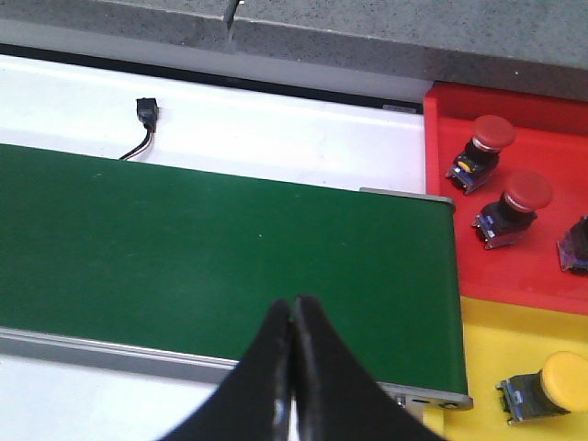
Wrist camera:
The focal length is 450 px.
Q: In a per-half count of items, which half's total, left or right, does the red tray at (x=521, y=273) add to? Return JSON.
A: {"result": "right"}
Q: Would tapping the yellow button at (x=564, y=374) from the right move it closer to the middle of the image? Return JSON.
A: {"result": "yes"}
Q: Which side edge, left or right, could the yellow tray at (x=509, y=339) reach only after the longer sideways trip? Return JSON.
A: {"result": "left"}
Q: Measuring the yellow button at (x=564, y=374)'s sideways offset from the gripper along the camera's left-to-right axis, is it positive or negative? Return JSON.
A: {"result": "positive"}
